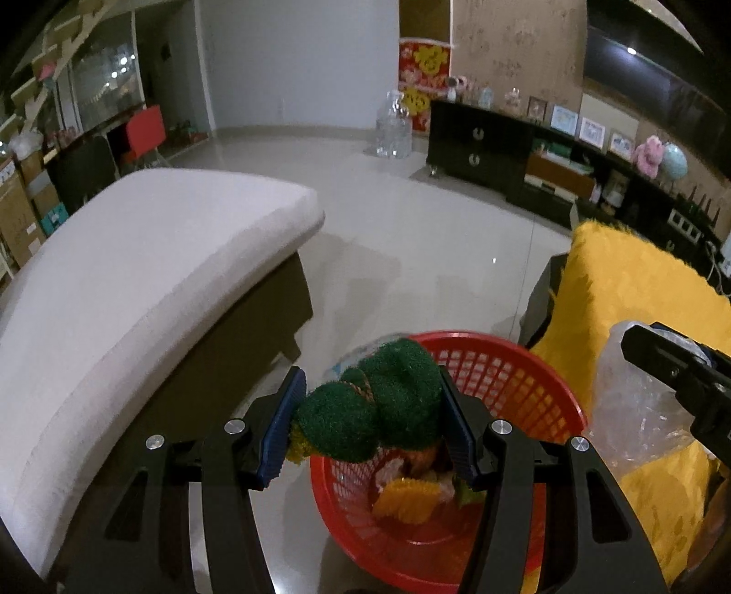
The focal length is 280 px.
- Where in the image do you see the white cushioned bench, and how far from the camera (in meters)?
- <137, 274>, 0.263 m
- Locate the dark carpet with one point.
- No dark carpet in view, so I can't say.
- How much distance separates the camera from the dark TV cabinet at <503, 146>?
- 1.048 m, roughly.
